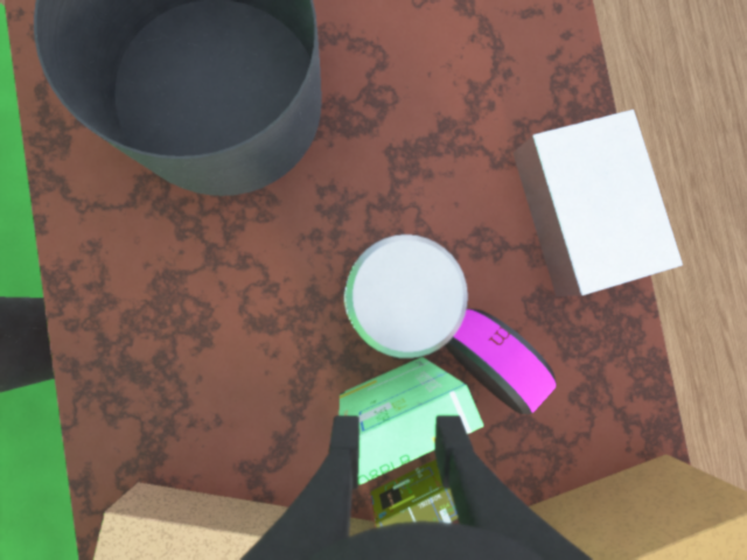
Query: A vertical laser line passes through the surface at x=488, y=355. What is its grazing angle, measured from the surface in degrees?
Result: 61°.
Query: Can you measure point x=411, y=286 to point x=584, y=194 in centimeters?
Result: 19.0 cm.
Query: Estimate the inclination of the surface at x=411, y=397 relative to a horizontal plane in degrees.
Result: 90°.
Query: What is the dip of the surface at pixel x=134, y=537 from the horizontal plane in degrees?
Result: 0°.
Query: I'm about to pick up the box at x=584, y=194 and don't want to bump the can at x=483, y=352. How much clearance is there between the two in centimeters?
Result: 7.1 cm.
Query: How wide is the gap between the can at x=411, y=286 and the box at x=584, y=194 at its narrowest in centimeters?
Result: 11.2 cm.
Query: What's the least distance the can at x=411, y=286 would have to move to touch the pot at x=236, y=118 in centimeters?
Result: 10.1 cm.
